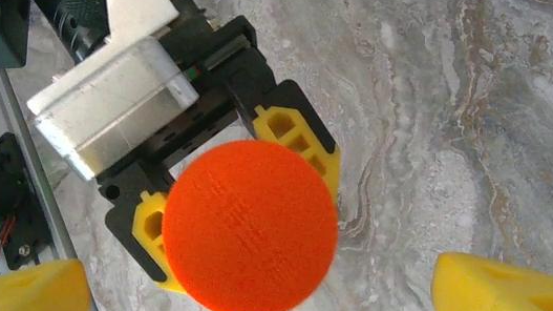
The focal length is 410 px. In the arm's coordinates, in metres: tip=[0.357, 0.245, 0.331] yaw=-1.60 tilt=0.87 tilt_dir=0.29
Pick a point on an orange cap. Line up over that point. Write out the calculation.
Orange cap: pixel (250, 220)
Going straight down, the gripper lands at: (286, 275)
Offset right in the image: about -0.008 m
Offset up in the image: about 0.015 m
Image right, in the arm's axes = (cos(yaw), sin(yaw)) = (cos(-1.60), sin(-1.60)) = (-0.029, -1.000)
Image up, in the arm's axes = (-sin(yaw), cos(yaw)) = (1.000, -0.029)
Move = offset right * image right + offset up * image up = -0.008 * (-0.029, -1.000) + 0.015 * (1.000, -0.029) = (0.015, 0.008) m
Goal = tip + move = (0.357, 0.245) + (0.015, 0.008) = (0.372, 0.253) m
Distance to move = sqrt(0.015^2 + 0.008^2) = 0.017 m
Already lined up (within 0.02 m)? 0.017 < 0.02, so yes
